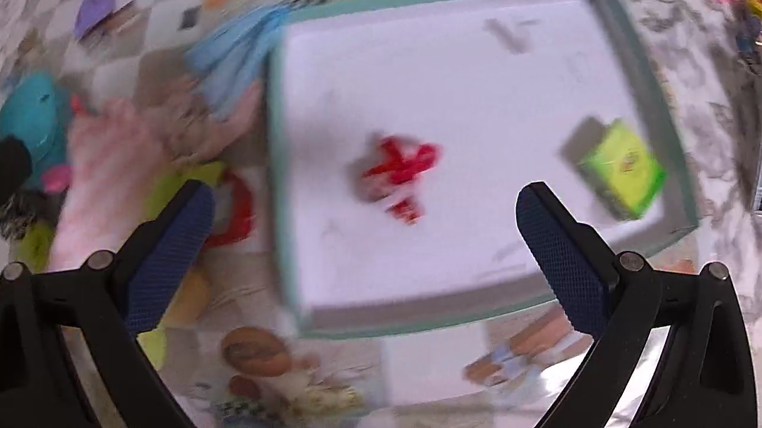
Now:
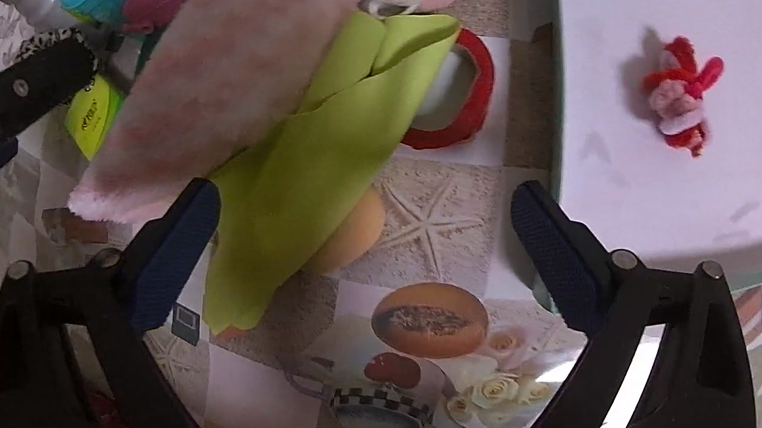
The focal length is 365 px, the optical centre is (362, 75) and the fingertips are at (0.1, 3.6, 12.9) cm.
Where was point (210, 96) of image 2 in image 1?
[89, 235]
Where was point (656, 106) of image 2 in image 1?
[366, 195]
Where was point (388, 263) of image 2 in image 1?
[219, 317]
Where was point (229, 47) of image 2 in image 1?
[93, 211]
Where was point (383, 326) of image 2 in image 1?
[228, 358]
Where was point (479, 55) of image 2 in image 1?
[238, 184]
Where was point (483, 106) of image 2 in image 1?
[250, 216]
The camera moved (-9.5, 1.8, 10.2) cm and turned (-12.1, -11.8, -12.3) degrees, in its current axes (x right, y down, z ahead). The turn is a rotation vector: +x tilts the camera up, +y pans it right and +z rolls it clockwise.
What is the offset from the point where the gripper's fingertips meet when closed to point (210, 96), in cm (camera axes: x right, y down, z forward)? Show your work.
Same point in image 1: (89, 235)
Lens distortion: too large to triangulate
Depth by eye: about 11.2 cm
Right of the camera: about -5.0 cm
Down from the camera: about 0.7 cm
Offset = (right, down, depth) - fingertips = (-5.0, 0.7, 11.2) - (0.1, 3.6, 12.9) = (-5.1, -2.9, -1.7) cm
Is that point where the fingertips would close? no
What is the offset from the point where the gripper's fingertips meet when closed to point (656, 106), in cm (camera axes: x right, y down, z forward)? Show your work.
Same point in image 1: (366, 195)
Lens distortion: too large to triangulate
Depth by eye: about 12.5 cm
Right of the camera: about 13.3 cm
Down from the camera: about 1.4 cm
Offset = (right, down, depth) - fingertips = (13.3, 1.4, 12.5) - (0.1, 3.6, 12.9) = (13.2, -2.2, -0.4) cm
Is that point where the fingertips would close? no
